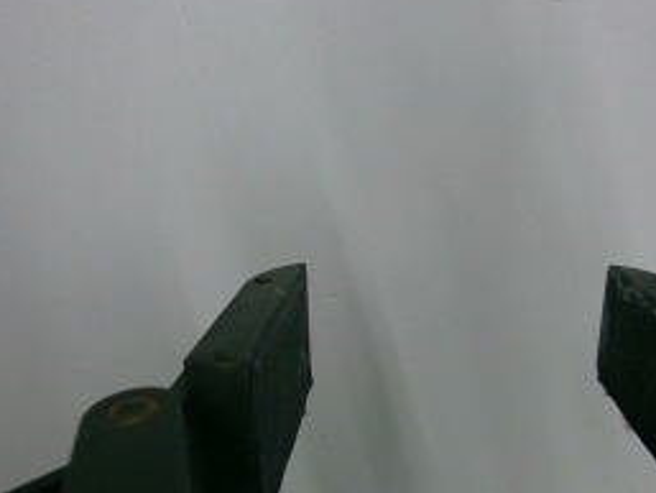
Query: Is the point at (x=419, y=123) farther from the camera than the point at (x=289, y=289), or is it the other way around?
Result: The point at (x=419, y=123), I'd say.
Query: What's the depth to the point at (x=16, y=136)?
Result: Estimated at 157 millimetres.
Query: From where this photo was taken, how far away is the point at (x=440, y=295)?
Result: Close to 166 millimetres.
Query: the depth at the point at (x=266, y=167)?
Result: Depth: 162 millimetres.
